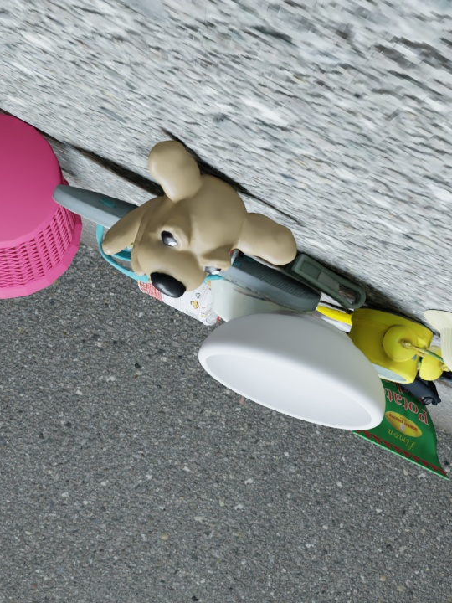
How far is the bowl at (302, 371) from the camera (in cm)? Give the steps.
Edges: (201, 344), (384, 408)
Real size parallel to the image plane ~ 17.9 cm
Size in pixels = sqrt((384 - 201)**2 + (408 - 344)**2) = 194 px
Focal length ~ 770 px
Depth = focal length * real size / size in pixels = 770 * 17.9 / 194 = 71.0 cm
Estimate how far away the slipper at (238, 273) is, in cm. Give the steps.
Edges: (54, 191), (315, 305)
Real size parallel to the image plane ~ 26.8 cm
Size in pixels = sqrt((315 - 54)**2 + (305 - 191)**2) = 285 px
Depth = focal length * real size / size in pixels = 770 * 26.8 / 285 = 72.4 cm
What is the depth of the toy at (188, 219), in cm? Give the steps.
Edges: (152, 148), (292, 261)
Real size parallel to the image plane ~ 13.0 cm
Size in pixels = sqrt((292 - 152)**2 + (261 - 148)**2) = 180 px
Depth = focal length * real size / size in pixels = 770 * 13.0 / 180 = 55.6 cm
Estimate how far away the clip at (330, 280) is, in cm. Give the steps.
Edges: (292, 260), (363, 304)
Real size parallel to the image plane ~ 7.4 cm
Size in pixels = sqrt((363 - 292)**2 + (304 - 260)**2) = 84 px
Depth = focal length * real size / size in pixels = 770 * 7.4 / 84 = 67.8 cm
